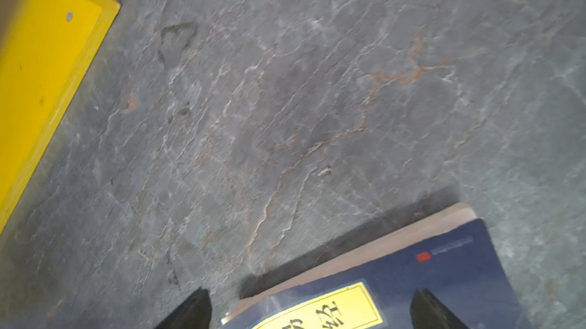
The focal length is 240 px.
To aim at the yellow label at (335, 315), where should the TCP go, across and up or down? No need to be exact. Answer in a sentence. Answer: For a straight-on approach to the yellow label, shift the end effector 0.02 m right and 0.07 m down.
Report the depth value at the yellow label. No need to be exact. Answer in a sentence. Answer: Along the camera's viewing axis, the yellow label is 0.16 m out.
